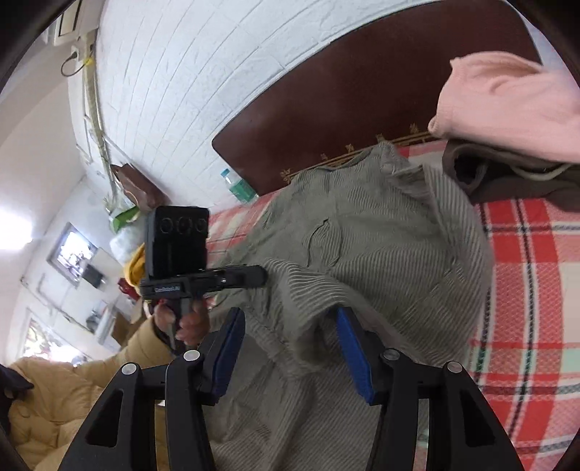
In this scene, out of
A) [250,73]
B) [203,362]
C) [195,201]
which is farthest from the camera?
[195,201]

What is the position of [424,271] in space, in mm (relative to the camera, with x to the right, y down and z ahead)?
(116, 17, 172)

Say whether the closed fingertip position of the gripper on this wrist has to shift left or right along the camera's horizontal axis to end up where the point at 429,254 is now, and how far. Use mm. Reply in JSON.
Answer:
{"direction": "right", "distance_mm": 121}

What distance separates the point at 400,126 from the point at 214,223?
0.775 metres

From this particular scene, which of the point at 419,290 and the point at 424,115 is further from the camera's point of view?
the point at 424,115

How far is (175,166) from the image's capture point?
0.800m

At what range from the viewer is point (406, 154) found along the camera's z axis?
32.0 cm

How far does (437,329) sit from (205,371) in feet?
0.553

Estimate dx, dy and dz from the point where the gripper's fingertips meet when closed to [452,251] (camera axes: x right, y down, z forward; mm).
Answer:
(138, -36, 29)

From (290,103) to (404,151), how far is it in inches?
9.78

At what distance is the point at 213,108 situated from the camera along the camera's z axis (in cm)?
49.3

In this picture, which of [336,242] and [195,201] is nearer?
[336,242]

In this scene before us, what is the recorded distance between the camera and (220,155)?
0.625 m

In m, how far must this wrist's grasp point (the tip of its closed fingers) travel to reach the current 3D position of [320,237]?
0.185

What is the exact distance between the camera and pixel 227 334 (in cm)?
9.2

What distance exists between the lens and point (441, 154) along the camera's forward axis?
0.258 m

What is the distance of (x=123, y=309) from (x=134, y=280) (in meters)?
1.876

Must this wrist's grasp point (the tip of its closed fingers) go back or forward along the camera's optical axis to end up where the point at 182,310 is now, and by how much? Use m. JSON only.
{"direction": "forward", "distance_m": 0.094}

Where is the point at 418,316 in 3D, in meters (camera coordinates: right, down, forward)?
(0.106, 0.054, 0.161)

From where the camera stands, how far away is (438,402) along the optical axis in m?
0.054

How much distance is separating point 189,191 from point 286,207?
2.268ft

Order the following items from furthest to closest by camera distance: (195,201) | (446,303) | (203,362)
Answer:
1. (195,201)
2. (446,303)
3. (203,362)

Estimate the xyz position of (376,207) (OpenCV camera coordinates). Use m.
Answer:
(0.104, -0.055, 0.261)

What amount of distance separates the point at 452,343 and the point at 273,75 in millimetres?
522

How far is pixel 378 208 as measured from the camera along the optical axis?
10.14 inches

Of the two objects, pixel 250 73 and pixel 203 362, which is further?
pixel 250 73

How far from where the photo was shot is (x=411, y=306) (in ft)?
0.555
